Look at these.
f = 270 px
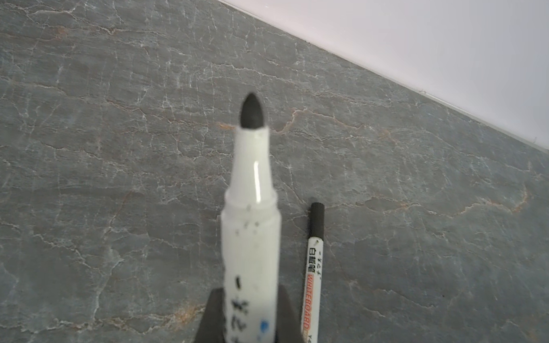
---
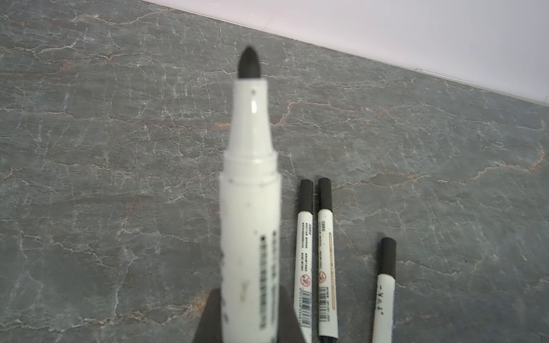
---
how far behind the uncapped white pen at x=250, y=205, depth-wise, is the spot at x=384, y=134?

31.8 centimetres

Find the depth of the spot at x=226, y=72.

34.4 centimetres

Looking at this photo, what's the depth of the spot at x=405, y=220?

31.3 centimetres

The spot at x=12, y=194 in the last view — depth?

20.4 centimetres

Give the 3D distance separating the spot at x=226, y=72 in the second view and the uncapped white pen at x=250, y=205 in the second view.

32.3 centimetres

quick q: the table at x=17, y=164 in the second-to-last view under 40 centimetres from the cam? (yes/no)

Yes

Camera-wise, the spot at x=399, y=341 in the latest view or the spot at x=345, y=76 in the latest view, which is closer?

The spot at x=399, y=341 in the latest view

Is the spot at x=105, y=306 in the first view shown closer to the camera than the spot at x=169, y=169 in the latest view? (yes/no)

Yes

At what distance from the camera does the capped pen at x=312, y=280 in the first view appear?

24.8 centimetres

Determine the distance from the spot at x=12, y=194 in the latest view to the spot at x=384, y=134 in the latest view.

40.3 centimetres

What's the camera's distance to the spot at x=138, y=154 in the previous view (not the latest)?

23.6 centimetres

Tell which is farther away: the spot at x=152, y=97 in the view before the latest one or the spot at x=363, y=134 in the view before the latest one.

The spot at x=363, y=134 in the view before the latest one

